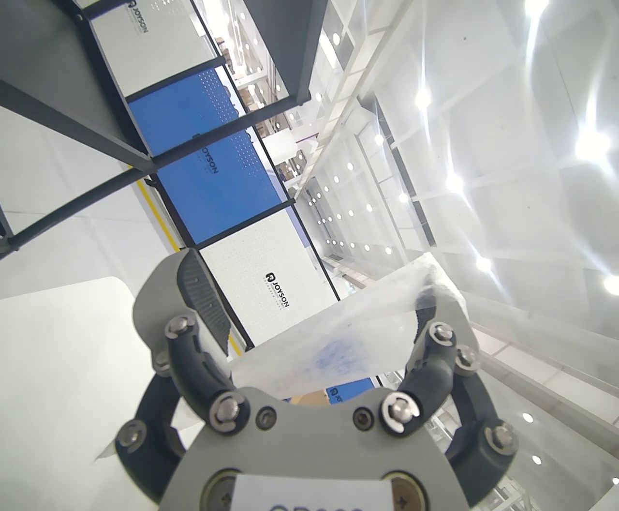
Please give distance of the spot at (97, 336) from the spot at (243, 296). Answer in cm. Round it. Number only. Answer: 207
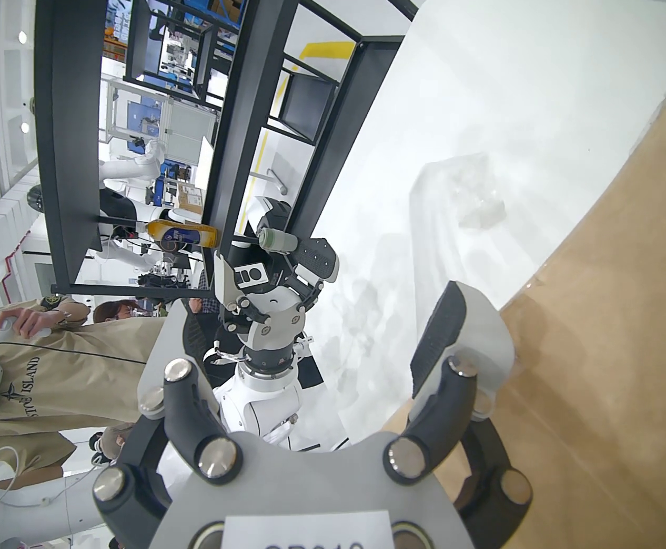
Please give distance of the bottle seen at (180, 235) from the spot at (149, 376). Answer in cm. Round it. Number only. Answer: 71
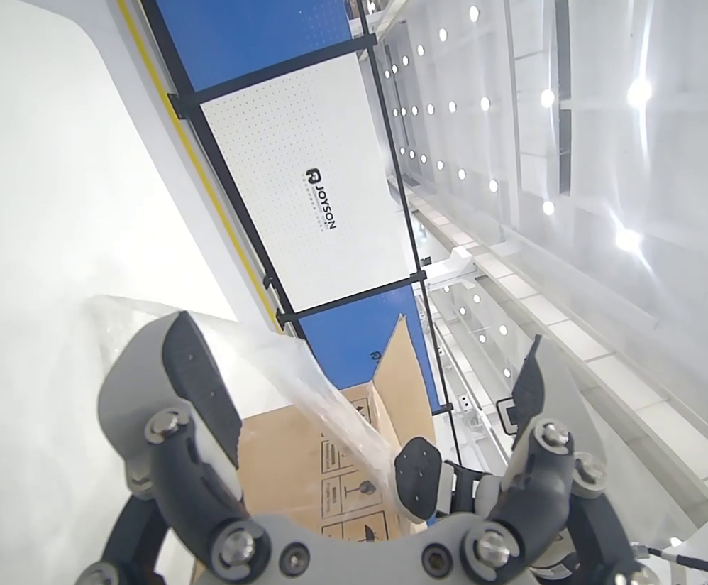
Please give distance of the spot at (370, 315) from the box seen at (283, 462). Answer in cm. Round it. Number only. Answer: 238
